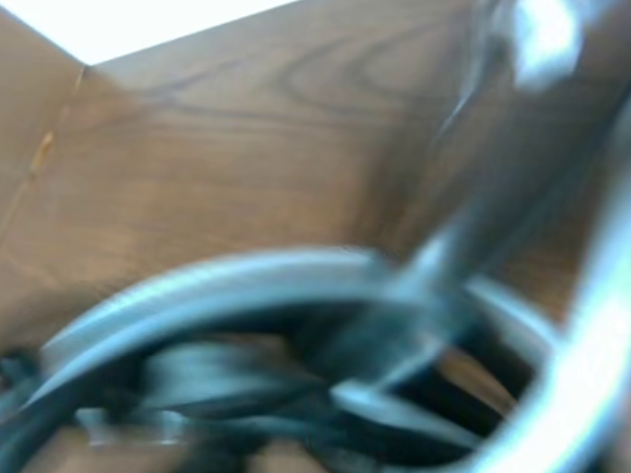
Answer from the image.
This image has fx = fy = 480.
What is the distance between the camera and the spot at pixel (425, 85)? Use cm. 33.8
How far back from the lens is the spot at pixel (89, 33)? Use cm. 69.3
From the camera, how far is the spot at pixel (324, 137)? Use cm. 37.8
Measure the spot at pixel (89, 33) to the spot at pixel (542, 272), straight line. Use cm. 70.6
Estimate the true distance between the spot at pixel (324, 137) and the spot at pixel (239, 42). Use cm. 21.2
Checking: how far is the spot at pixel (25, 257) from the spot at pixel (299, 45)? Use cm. 47.2
